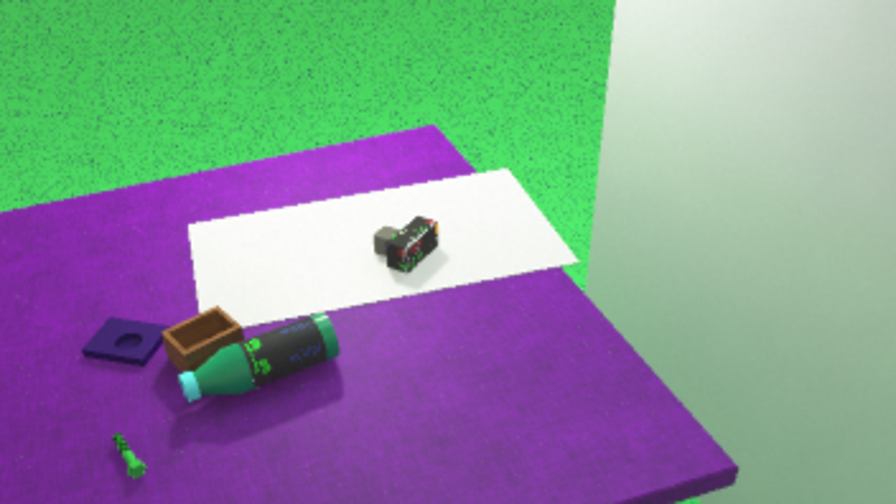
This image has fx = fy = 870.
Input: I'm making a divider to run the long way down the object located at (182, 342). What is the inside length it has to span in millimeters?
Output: ~62 mm
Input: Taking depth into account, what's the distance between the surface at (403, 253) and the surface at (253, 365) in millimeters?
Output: ~266 mm
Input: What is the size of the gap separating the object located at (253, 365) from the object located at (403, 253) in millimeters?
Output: ~158 mm
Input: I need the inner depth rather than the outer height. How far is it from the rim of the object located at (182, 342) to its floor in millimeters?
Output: ~31 mm
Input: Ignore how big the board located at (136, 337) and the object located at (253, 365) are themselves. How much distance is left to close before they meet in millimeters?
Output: ~80 mm
